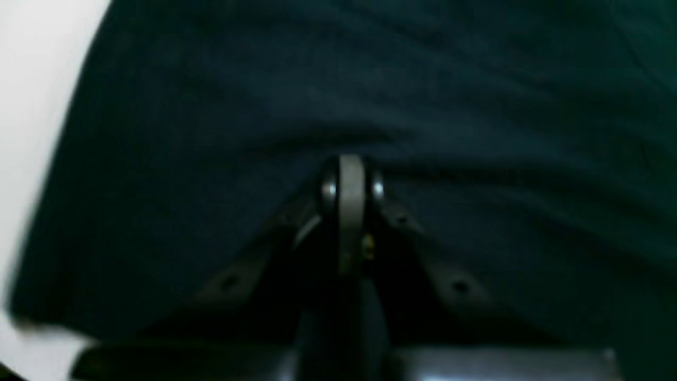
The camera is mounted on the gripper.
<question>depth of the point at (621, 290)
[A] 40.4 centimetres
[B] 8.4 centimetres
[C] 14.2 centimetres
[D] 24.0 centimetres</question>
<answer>[C] 14.2 centimetres</answer>
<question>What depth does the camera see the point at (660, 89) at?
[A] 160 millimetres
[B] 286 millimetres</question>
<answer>[A] 160 millimetres</answer>
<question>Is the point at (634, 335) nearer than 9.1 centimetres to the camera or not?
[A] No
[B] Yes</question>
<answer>[A] No</answer>
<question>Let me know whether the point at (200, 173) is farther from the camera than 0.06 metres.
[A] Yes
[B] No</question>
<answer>[A] Yes</answer>
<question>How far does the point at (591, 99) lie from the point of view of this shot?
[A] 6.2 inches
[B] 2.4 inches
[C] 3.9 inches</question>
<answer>[A] 6.2 inches</answer>
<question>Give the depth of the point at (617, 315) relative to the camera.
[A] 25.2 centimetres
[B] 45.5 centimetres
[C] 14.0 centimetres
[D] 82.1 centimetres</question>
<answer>[C] 14.0 centimetres</answer>
